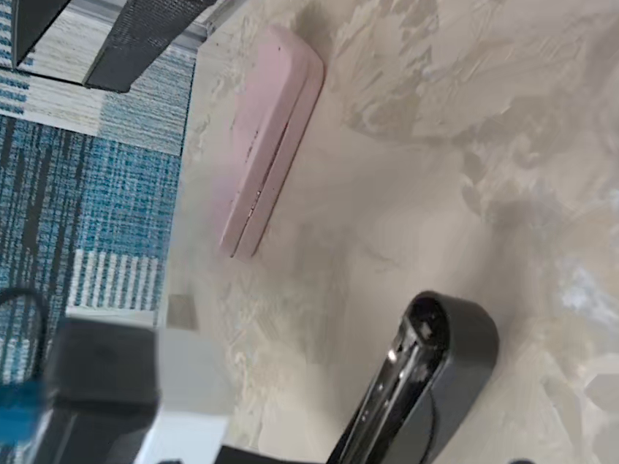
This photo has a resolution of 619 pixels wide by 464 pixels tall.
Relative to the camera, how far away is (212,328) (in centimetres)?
46.7

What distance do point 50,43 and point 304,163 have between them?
0.483 metres

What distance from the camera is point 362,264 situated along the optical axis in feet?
0.885

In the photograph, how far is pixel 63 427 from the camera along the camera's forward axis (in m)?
0.121

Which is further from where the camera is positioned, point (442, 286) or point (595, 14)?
point (442, 286)

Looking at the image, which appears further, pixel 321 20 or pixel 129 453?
pixel 321 20

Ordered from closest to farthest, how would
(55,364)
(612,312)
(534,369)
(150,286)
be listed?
(55,364)
(612,312)
(534,369)
(150,286)

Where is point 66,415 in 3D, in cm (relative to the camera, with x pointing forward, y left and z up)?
(12.0, 5.5, -3.9)

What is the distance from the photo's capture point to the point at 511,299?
182 millimetres

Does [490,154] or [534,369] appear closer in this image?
[534,369]

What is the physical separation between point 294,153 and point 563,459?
0.827 ft

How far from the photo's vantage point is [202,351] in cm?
14.8

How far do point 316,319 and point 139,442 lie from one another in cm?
18.0

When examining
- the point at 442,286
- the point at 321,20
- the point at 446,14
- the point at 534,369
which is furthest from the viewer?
the point at 321,20

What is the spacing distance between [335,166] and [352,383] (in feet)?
0.401

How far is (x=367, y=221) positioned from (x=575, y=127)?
0.406ft

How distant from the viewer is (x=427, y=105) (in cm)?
23.8

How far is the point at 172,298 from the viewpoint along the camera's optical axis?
534mm

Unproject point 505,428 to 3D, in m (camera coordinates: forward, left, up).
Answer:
(0.177, -0.072, -0.067)

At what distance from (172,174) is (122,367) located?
2.045 ft

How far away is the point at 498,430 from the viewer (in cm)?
18.0

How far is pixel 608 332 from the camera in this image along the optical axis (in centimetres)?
14.9

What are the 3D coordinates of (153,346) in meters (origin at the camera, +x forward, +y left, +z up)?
(0.142, 0.043, -0.030)
